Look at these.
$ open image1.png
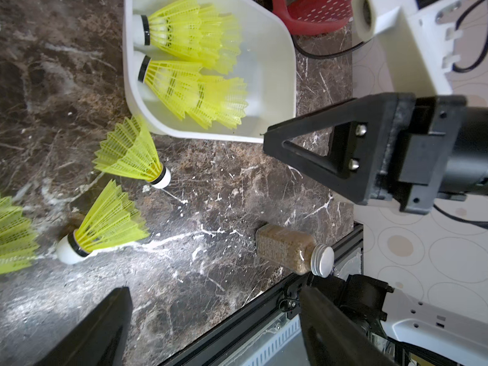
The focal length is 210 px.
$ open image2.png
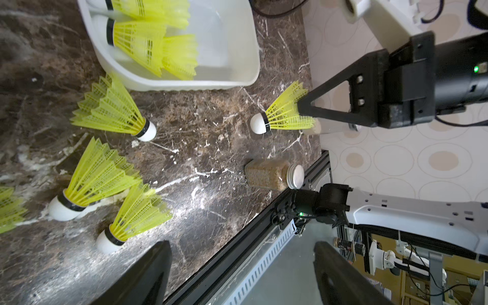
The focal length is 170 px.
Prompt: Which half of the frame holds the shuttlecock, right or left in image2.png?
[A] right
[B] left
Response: B

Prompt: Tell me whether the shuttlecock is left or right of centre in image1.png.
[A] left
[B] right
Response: A

